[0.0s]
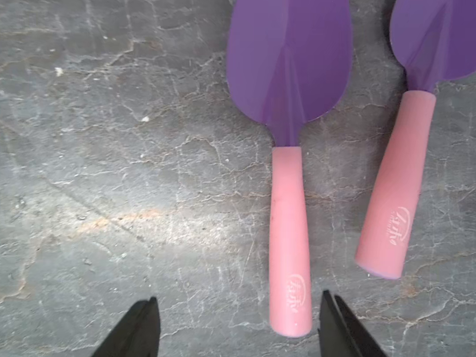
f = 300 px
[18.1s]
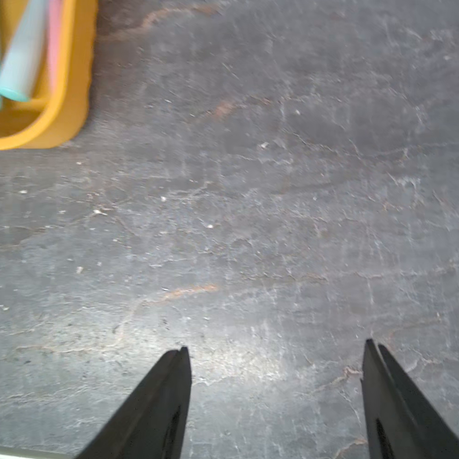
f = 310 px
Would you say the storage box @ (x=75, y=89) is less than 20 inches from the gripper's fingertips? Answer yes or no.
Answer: yes
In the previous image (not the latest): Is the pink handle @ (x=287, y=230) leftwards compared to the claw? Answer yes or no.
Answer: no
